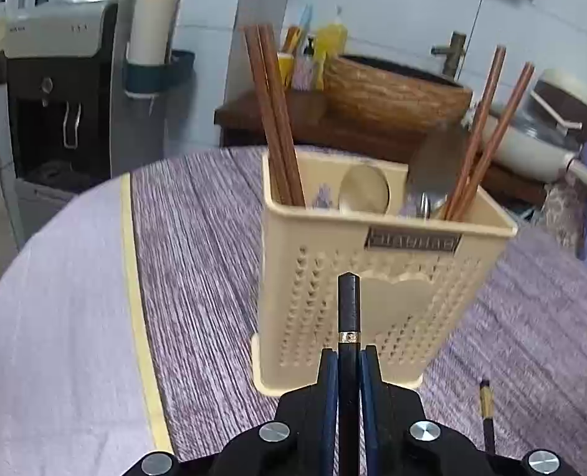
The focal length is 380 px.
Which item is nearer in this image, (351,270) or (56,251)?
(351,270)

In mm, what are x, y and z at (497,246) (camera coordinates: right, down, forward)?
(114, 4, 192)

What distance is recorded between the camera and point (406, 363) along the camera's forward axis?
253 mm

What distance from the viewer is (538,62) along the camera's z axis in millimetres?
958

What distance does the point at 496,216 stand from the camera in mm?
209

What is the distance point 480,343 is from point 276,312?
22.6 centimetres

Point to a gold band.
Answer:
(486,409)

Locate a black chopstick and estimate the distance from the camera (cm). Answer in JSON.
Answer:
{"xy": [348, 316], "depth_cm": 13.0}

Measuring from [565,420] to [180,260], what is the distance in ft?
1.300

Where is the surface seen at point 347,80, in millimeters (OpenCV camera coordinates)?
(111, -353, 798)

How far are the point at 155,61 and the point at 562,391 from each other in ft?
2.664

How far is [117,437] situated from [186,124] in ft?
2.780

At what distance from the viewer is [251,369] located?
0.898 feet

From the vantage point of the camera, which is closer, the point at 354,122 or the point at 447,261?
the point at 447,261

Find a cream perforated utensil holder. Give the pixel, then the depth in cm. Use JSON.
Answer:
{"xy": [379, 279], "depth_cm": 19.6}

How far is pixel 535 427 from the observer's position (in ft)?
0.793

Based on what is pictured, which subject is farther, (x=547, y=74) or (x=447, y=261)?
(x=547, y=74)

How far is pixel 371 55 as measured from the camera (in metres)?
1.094

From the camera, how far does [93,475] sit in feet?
0.594

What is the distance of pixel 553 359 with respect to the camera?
31.0 centimetres
